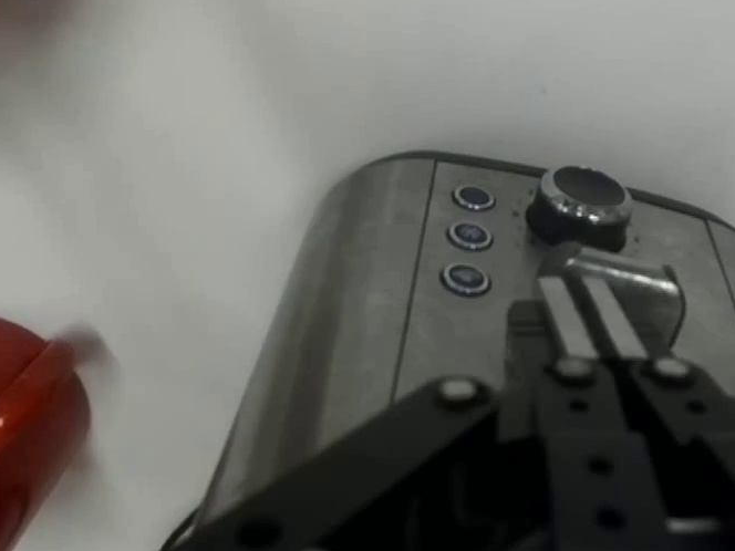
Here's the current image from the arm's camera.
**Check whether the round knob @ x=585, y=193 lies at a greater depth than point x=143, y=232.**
No

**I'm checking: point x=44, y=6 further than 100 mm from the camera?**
Yes

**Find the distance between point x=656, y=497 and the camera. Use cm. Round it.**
9 cm.

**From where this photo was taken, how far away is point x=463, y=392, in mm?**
Roughly 119 mm from the viewpoint.

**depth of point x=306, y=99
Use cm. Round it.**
25 cm.

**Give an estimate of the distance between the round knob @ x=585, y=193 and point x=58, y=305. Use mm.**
Just about 201 mm.

